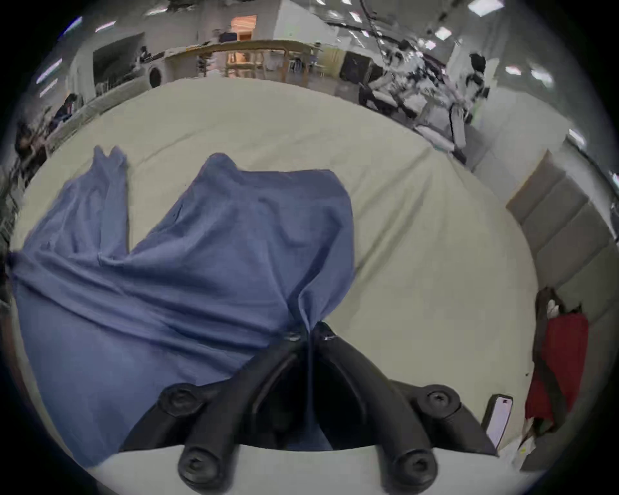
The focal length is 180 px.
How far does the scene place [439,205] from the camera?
0.789 feet

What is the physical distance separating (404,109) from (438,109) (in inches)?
32.65

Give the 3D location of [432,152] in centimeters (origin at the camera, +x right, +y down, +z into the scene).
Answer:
(37.3, -29.0, 42.4)

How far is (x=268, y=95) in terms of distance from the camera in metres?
0.393

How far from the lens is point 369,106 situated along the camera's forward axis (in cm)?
243.1

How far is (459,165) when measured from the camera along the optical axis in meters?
0.463

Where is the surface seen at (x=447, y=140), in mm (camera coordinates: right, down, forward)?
(1460, -1135, 1359)

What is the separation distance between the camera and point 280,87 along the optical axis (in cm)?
49.9

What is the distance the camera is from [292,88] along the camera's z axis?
524mm

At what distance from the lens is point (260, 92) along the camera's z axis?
41.3 centimetres

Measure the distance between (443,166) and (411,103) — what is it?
4.306 meters

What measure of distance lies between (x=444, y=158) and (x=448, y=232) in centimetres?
41.4

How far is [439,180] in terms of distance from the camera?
29.9cm

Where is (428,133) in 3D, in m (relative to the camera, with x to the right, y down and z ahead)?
(1.248, -1.195, 1.407)

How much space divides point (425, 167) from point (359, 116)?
0.804ft

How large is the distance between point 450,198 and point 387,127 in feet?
1.006

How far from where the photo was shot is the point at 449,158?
0.475 m

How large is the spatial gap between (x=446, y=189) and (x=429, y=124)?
4276 millimetres
